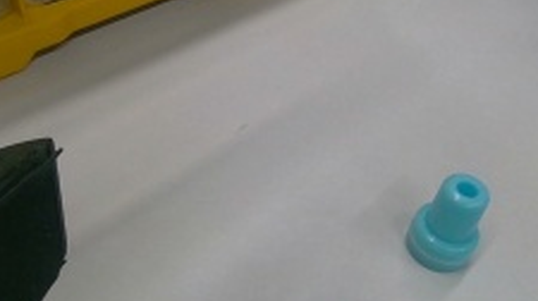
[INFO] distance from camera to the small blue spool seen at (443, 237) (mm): 200
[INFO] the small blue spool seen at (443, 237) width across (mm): 22
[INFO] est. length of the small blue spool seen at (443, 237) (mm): 40
